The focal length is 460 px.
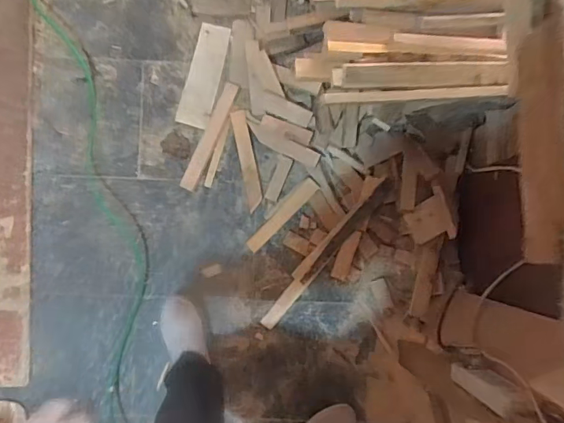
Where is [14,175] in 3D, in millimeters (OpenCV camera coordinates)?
(-663, -86, 1133)

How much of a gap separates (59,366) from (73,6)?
89.1cm

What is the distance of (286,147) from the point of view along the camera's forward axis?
115.3 cm

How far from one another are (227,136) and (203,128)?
66 millimetres

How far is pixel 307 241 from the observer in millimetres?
1133

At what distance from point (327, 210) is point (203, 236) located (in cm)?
31.4

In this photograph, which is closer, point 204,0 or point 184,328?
point 184,328

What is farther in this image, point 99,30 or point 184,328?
point 99,30

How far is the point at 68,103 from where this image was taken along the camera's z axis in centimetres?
115.5

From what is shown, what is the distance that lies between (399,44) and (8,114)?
93.0 centimetres

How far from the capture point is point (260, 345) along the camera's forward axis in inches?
43.89

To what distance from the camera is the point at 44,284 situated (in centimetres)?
111.2

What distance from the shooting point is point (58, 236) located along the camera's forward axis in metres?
1.13

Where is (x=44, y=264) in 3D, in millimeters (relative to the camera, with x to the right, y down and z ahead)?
(-590, 134, 1118)

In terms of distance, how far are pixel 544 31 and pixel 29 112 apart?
1131mm

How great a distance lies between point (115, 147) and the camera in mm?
1148

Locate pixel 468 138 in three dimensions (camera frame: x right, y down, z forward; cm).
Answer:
(43.4, -16.6, 109.2)

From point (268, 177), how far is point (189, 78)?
31.7 centimetres

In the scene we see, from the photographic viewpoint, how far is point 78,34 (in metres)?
1.16

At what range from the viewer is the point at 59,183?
1133 mm
